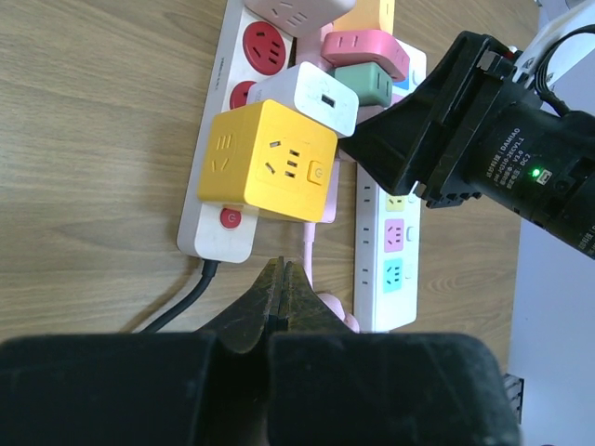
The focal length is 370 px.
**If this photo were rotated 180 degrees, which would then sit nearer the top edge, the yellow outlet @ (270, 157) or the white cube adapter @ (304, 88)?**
the yellow outlet

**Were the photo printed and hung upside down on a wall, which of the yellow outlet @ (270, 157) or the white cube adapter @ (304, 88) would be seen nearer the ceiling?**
the yellow outlet

